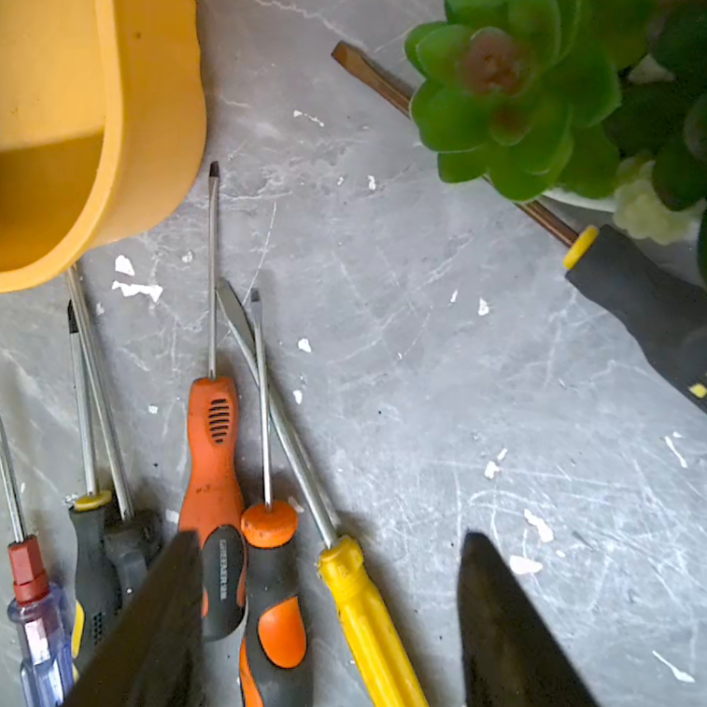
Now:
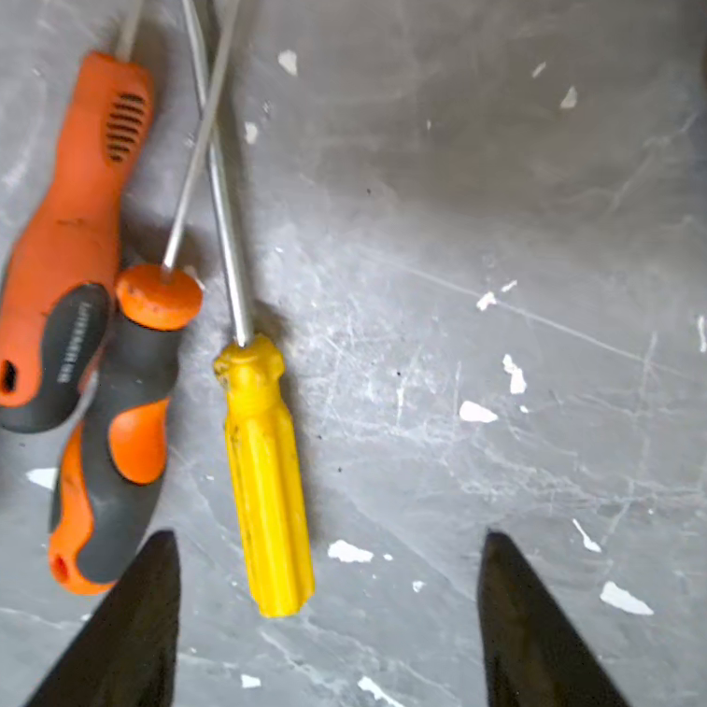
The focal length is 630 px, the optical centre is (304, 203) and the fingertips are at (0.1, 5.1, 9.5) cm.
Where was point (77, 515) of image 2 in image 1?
[253, 700]
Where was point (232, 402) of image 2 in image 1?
[332, 592]
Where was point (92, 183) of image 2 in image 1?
[210, 460]
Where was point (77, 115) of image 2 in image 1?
[193, 420]
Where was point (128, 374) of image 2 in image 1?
[259, 584]
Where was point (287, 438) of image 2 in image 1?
[380, 615]
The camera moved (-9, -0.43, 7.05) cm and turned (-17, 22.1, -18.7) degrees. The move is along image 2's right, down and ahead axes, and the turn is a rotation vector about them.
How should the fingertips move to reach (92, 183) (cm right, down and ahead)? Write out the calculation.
Match in image 1: (210, 460)
Lens distortion: small
Corrected for the turn = (210, 460) rotated by (17, -22.1, 18.7) degrees = (-107, 196)
Parallax in x = -107 - 92 = -199 px
Pixels from centre = -107 - 304 = -411 px
Depth = (focal length * move right - pixels from centre * move ahead) / parallax = (630 * (-9) - (-411) * 7.05) / (-199) = (-5670 - (-2897.55)) / (-199) = -2772.45 / (-199) = 13.9 cm
Right of the camera = (x - centre x) * depth / focal length = (92 - 304) * 13.9 / 630 = -4.7 cm
Down from the camera = (y - centre y) * depth / focal length = (183 - 203) * 13.9 / 630 = -0.4 cm
Offset = (right, down, depth) - fingertips = (-4.7, -0.4, 13.9) - (0.1, 5.1, 9.5) = (-4.8, -5.5, 4.4) cm
Would closing now pinch that exact spot? no
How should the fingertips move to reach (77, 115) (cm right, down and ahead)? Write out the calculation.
Match in image 1: (193, 420)
Lens distortion: small
Corrected for the turn = (193, 420) rotated by (17, -22.1, 18.7) degrees = (-119, 151)
Parallax in x = -119 - 77 = -196 px
Pixels from centre = -119 - 304 = -423 px
Depth = (focal length * move right - pixels from centre * move ahead) / parallax = (630 * (-9) - (-423) * 7.05) / (-196) = (-5670 - (-2982.15)) / (-196) = -2687.85 / (-196) = 13.7 cm
Right of the camera = (x - centre x) * depth / focal length = (77 - 304) * 13.7 / 630 = -4.9 cm
Down from the camera = (y - centre y) * depth / focal length = (115 - 203) * 13.7 / 630 = -1.9 cm
Offset = (right, down, depth) - fingertips = (-4.9, -1.9, 13.7) - (0.1, 5.1, 9.5) = (-5.0, -7.0, 4.2) cm
Would closing now pinch that exact spot? no
